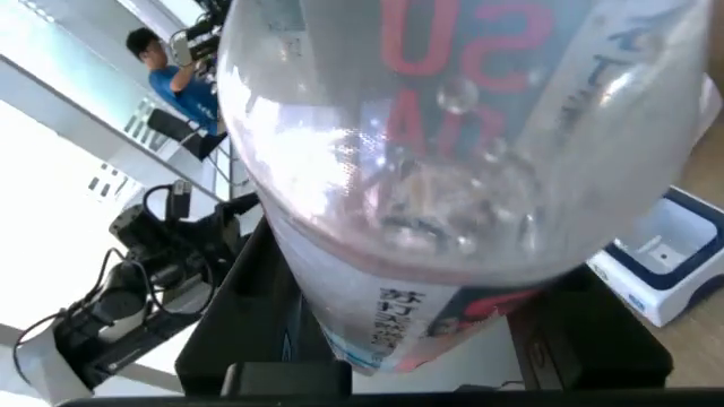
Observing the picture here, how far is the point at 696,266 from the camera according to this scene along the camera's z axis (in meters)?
0.331

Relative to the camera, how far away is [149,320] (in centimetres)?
44.5

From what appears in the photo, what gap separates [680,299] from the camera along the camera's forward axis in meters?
0.338

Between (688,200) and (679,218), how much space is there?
2.1cm

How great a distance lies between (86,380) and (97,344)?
0.052 m

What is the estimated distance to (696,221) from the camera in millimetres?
348

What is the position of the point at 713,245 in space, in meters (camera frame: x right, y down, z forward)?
(0.319, 0.041, 0.329)

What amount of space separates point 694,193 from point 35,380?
0.795 metres

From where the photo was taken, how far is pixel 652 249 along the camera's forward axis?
361 mm

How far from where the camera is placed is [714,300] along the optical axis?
351 millimetres

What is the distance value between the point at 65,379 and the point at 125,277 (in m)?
0.149

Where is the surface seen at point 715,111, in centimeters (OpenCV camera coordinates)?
(39.8, -10.0, 41.0)

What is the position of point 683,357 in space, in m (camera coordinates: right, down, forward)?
(0.304, 0.149, 0.343)

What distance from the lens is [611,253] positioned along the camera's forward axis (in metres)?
0.385

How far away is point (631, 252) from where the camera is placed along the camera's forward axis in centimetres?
37.3

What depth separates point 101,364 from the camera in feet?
1.472

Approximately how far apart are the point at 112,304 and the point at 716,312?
0.629 metres
